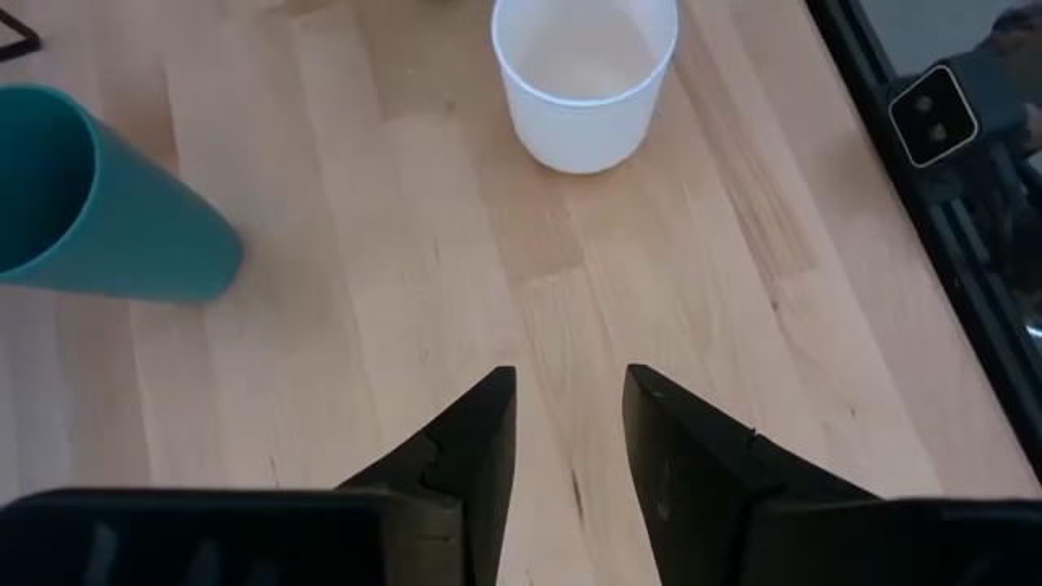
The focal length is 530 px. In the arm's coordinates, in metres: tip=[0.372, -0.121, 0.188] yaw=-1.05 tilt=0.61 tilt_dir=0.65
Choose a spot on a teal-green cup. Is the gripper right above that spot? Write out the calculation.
Teal-green cup: pixel (114, 233)
Going straight down, the gripper lands at: (576, 419)
Gap right in the picture ≈ -0.194 m
Gap up in the picture ≈ 0.073 m
Picture right, in the arm's axes = (cos(yaw), sin(yaw)) = (cos(-1.05), sin(-1.05)) = (0.498, -0.867)
Picture up, in the arm's axes = (-sin(yaw), cos(yaw)) = (0.867, 0.498)
Move = gap right × picture right + gap up × picture up = -0.194 × (0.498, -0.867) + 0.073 × (0.867, 0.498) = (-0.033, 0.205) m
New position = tip + move = (0.372, -0.121) + (-0.033, 0.205) = (0.339, 0.084) m
Length of the move = √((-0.033)² + 0.205²) = 0.208 m
Lined up (within 0.02 m)? 0.208 ≥ 0.02, so no
